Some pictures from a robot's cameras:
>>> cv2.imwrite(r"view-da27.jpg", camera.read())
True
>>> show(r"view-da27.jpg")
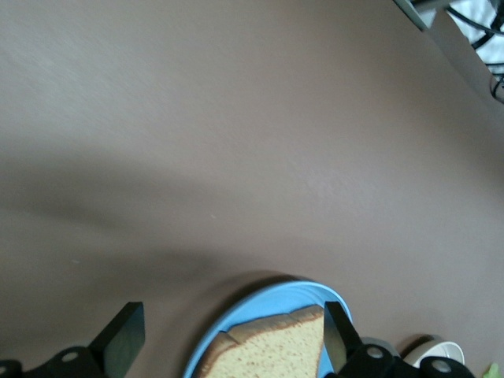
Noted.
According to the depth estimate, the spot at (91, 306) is 0.221 m from the camera.
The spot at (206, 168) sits 0.244 m from the camera.
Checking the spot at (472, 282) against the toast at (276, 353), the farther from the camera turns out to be the spot at (472, 282).
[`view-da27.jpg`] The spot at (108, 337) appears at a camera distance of 0.117 m.
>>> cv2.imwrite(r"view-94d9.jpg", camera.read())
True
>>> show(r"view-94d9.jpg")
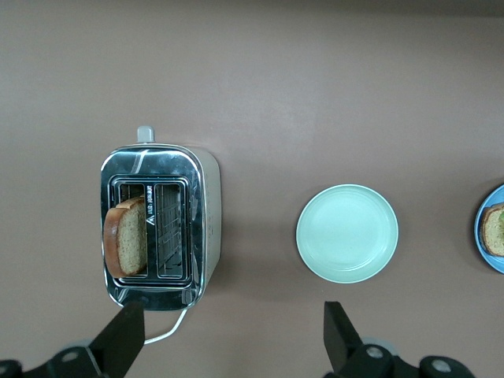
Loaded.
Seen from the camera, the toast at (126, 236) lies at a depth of 0.416 m.
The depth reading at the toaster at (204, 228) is 0.442 m.
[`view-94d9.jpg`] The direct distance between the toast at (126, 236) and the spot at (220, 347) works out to 0.376 m.
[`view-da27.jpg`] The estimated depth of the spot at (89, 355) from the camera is 0.105 m.
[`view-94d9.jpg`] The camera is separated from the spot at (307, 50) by 0.578 m.
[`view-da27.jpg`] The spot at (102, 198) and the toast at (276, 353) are 0.212 m apart.
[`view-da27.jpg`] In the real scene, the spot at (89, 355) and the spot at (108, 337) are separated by 0.012 m, point to point.
